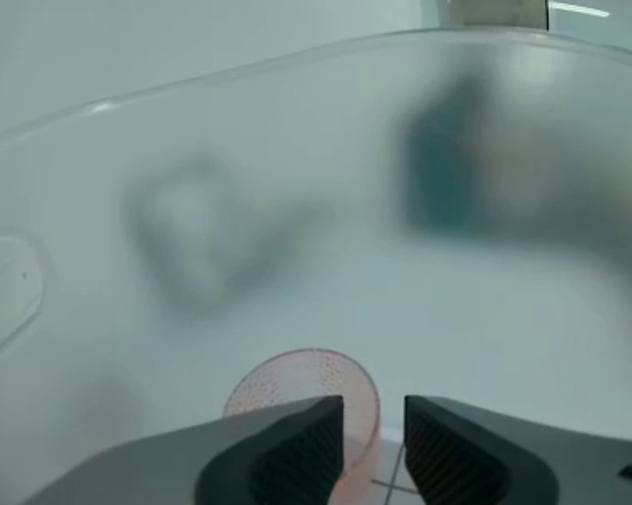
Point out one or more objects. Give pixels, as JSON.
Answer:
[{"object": "cup", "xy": [285, 379]}]

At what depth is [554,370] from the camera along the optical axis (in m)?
0.20

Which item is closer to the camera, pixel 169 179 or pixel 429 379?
pixel 429 379

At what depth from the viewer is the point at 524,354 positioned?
219mm

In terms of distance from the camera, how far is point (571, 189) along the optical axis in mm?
202

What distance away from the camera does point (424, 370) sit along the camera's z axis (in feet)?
0.89

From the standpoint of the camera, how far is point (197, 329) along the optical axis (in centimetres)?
37.0

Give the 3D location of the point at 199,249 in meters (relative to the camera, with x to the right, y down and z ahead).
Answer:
(-0.173, -0.006, 0.373)

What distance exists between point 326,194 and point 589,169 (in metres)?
0.35

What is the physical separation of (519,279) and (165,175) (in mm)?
468

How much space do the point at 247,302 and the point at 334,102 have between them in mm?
321

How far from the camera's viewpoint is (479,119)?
258 mm

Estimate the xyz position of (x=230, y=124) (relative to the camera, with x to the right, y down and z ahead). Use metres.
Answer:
(-0.142, -0.205, 0.392)

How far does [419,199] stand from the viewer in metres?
0.29

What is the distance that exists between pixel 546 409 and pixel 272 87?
0.65 m

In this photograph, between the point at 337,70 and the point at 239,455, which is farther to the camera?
the point at 337,70

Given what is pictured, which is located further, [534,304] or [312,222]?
[312,222]

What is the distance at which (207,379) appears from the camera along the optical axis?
0.36 metres
